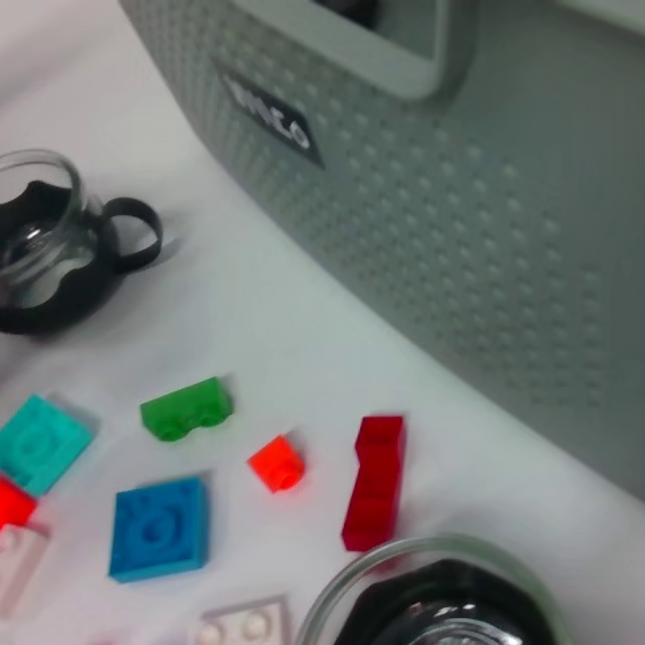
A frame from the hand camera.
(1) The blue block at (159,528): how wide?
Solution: ~34 mm
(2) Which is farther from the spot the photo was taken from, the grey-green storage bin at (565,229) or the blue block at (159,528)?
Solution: the blue block
